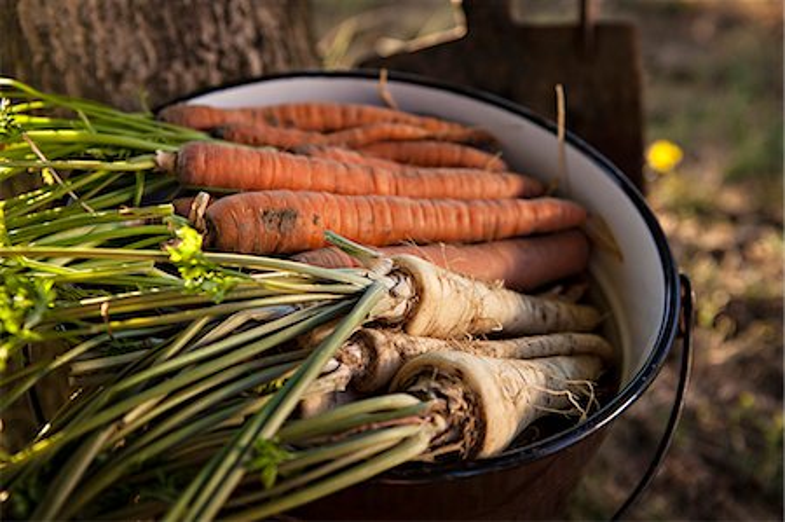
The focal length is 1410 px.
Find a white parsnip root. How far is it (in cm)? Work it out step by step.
Location: (400, 346)
Edges: (337, 357), (606, 343)
Size in pixels = √((606 - 337)² + (357 - 343)²) = 269 px
Actual size ≈ 10.7 cm
Distance from the camera = focal length · actual size / size in pixels = 1410 · 10.7 / 269 = 56.1 cm
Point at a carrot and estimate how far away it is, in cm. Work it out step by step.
Location: (328, 173)
Edges: (157, 159), (541, 191)
Size in pixels = √((541 - 157)² + (191 - 159)²) = 385 px
Actual size ≈ 17.6 cm
Distance from the camera = focal length · actual size / size in pixels = 1410 · 17.6 / 385 = 64.5 cm
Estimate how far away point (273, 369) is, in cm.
52.3
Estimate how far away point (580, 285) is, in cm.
73.0
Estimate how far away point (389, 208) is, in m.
0.644
